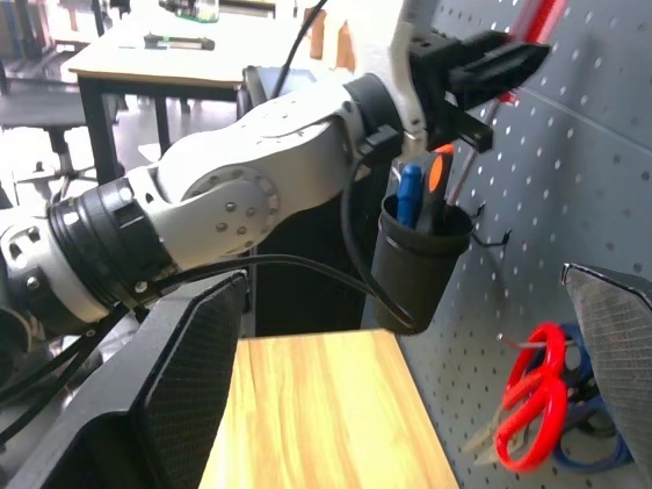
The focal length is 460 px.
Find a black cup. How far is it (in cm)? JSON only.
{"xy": [413, 261], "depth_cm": 38.1}
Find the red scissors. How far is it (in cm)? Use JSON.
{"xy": [542, 389], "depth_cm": 25.2}
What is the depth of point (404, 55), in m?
0.235
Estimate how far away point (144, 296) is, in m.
0.239
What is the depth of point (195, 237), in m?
0.237
